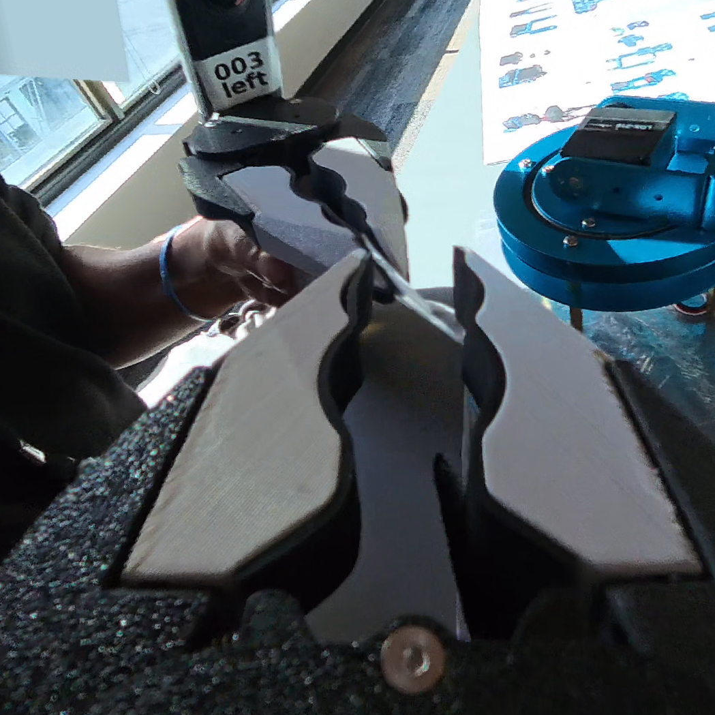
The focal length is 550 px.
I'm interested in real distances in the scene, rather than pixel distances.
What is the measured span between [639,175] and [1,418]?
304 millimetres

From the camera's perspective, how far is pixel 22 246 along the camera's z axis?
319 millimetres

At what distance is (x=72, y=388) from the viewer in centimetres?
31.9

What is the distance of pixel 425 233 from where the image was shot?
15.34 inches

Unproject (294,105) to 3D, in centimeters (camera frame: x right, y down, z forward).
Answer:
(-3.1, -13.0, 27.4)

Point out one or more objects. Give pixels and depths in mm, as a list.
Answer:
- bag (420,302): 175 mm
- printed instruction sheet (679,50): 428 mm
- blue metal turntable (623,257): 213 mm

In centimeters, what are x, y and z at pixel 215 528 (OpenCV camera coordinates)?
(-1.7, 2.0, 7.2)

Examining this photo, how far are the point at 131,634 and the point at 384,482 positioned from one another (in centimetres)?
21.6

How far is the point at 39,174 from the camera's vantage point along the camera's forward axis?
1.82 m

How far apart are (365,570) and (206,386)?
7.14 inches

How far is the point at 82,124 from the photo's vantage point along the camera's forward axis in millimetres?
2016

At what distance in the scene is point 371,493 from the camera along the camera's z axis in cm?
27.2

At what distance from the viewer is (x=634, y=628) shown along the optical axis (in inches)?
2.27

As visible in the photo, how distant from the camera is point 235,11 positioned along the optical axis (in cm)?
23.6
